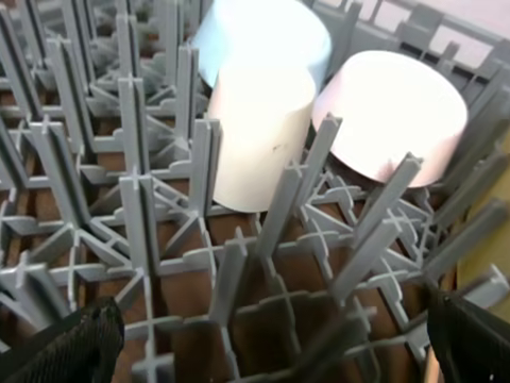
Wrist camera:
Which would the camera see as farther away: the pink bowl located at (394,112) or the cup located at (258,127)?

pink bowl

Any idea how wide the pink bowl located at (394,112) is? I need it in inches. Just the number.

4.0

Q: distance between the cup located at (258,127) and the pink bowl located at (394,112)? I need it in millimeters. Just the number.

99

